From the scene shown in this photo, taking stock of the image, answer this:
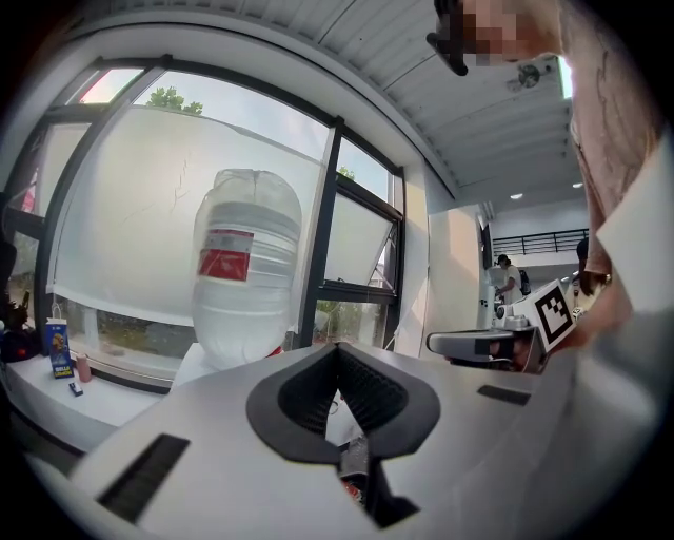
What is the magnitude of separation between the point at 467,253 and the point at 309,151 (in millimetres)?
1434

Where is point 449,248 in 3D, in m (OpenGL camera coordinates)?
(0.920, 0.158, -1.138)

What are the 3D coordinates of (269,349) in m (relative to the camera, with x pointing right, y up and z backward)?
(-0.155, -0.188, -0.327)

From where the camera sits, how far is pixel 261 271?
0.301 meters

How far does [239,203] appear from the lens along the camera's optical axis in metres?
0.277

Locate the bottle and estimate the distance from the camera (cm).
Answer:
(249, 268), 28.3 cm

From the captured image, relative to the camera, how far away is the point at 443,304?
1.099m

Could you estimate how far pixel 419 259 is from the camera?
1342 mm

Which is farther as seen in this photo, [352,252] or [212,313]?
[352,252]

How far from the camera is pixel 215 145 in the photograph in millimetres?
672

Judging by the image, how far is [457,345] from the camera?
0.473ft

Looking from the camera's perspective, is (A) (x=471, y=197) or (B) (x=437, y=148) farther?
(A) (x=471, y=197)

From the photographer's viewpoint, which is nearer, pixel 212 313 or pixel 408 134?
pixel 212 313

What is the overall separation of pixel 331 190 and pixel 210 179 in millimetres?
752

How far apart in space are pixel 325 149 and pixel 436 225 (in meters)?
1.142

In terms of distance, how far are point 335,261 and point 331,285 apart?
0.732ft

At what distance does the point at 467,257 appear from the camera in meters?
1.009

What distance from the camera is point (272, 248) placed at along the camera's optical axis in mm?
319
